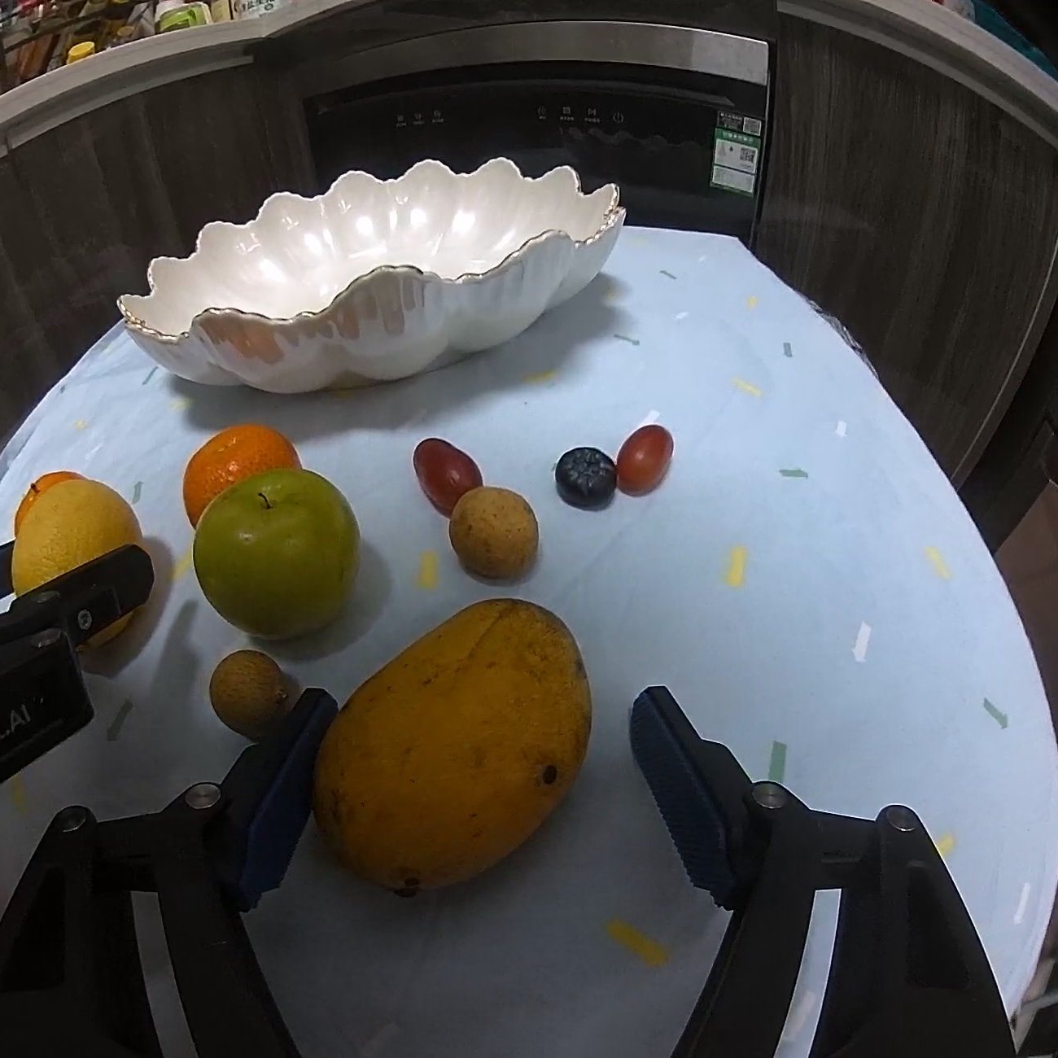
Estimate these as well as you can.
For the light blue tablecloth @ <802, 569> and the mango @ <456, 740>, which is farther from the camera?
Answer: The light blue tablecloth
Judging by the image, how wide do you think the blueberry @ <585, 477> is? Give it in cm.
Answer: Approximately 2.0 cm
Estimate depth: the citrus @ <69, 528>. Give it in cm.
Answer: Approximately 11.7 cm
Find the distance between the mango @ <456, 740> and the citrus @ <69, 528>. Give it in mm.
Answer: Approximately 135 mm
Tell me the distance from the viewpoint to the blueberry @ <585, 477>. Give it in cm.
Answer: Approximately 16.0 cm
